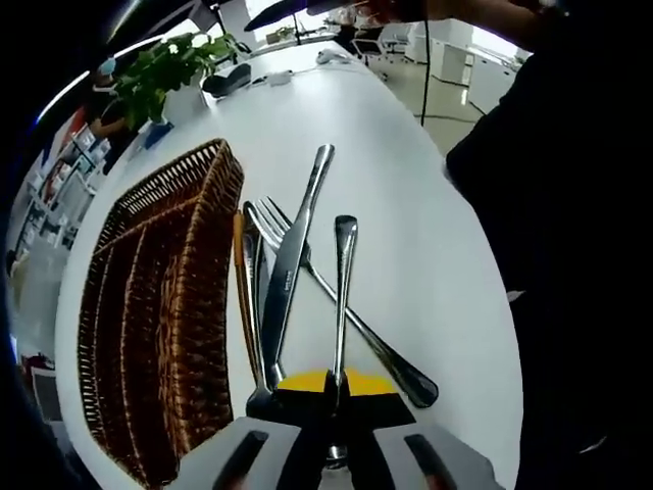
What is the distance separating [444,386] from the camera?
0.383 feet

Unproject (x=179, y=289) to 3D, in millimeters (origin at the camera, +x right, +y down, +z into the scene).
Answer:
(-99, 16, 106)

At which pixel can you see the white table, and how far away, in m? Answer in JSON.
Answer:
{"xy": [408, 153], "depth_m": 0.210}

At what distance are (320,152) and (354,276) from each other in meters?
0.150

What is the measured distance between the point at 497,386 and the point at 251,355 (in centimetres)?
18.2

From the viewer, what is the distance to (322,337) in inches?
5.58

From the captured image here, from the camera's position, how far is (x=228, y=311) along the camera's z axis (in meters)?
0.152

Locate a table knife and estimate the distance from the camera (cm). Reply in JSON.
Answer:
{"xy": [294, 260], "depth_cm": 16.0}

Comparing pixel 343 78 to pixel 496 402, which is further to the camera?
pixel 343 78

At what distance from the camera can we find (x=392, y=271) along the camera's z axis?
0.509 feet

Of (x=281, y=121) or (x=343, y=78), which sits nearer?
(x=281, y=121)

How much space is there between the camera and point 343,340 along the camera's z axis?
13.7cm

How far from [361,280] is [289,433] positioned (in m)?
0.115

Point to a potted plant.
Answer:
(163, 71)

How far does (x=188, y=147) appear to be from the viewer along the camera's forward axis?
30.2 centimetres

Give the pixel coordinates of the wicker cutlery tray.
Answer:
(153,306)

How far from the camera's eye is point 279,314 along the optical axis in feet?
0.471

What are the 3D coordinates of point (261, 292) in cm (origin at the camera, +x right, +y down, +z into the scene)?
(-5.8, 2.2, 15.5)

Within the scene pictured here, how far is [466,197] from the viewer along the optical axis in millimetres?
177

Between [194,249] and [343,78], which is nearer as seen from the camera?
[194,249]

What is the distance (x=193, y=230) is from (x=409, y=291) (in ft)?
0.526

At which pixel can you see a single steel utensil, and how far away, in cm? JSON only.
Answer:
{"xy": [342, 296], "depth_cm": 14.8}
